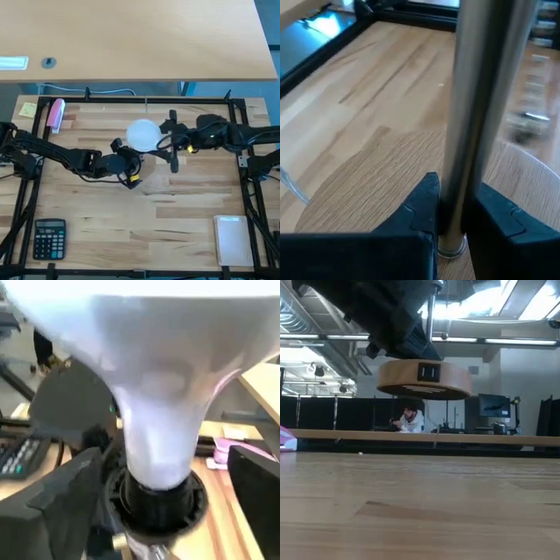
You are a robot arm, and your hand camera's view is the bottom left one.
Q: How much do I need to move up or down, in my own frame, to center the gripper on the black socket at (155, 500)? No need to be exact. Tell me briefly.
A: 3 centimeters down.
